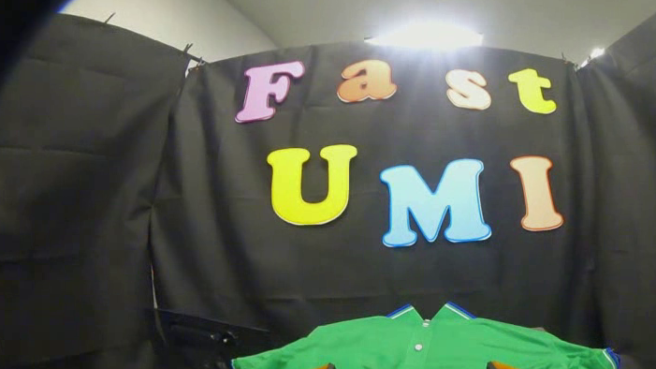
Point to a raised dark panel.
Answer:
(208, 340)

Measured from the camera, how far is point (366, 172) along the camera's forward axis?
104.5 cm

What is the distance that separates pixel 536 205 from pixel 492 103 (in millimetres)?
475

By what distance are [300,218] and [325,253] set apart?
6.27 inches

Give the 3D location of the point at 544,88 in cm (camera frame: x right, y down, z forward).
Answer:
(82.2, -50.8, 97.7)

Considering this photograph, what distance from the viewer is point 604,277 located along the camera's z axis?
0.637 m

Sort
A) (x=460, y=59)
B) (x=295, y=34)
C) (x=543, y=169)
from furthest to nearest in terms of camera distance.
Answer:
(x=295, y=34)
(x=460, y=59)
(x=543, y=169)

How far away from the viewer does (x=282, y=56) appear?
4.195ft

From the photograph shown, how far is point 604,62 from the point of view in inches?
29.89

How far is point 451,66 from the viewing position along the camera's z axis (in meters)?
1.108

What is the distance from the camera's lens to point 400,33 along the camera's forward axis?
2452 millimetres

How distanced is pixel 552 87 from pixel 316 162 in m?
1.012

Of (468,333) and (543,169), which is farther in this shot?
(543,169)

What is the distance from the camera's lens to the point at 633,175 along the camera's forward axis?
0.604 meters

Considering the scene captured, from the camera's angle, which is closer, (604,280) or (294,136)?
(604,280)

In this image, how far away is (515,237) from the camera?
0.831 m

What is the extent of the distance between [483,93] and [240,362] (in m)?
1.197

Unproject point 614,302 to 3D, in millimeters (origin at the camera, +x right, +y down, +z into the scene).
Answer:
(867, 386, 566)
